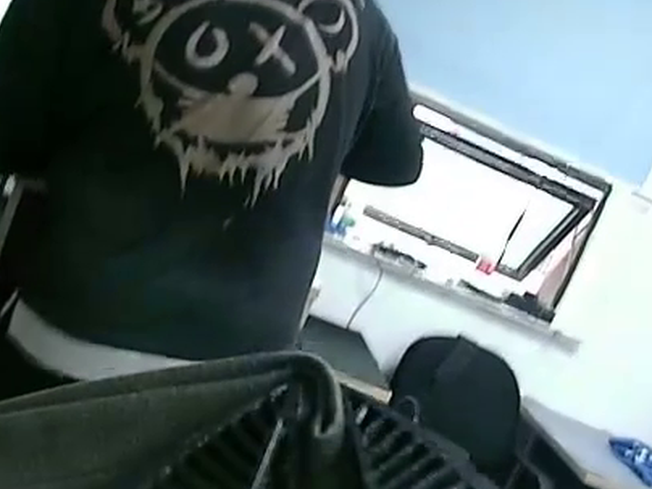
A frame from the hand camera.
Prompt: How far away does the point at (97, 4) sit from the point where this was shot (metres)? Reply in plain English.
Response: The point at (97, 4) sits 0.77 metres from the camera.

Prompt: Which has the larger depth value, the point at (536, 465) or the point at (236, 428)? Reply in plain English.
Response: Looking at the point at (536, 465) and the point at (236, 428), the one further back is the point at (536, 465).

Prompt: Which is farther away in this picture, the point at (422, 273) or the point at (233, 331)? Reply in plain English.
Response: Of the point at (422, 273) and the point at (233, 331), the camera is farther from the point at (422, 273).

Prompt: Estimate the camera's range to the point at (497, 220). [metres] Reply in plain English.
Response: The scene depth at the point at (497, 220) is 2.29 metres.

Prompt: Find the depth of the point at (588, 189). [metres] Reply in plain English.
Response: Along the camera's viewing axis, the point at (588, 189) is 2.26 metres out.

